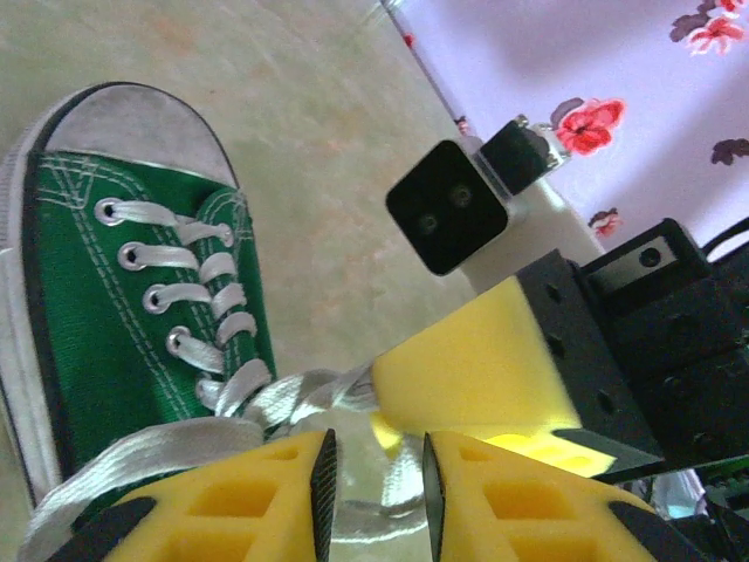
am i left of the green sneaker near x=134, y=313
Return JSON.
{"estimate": false}
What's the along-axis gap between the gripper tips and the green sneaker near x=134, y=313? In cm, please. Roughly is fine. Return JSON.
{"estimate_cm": 5}
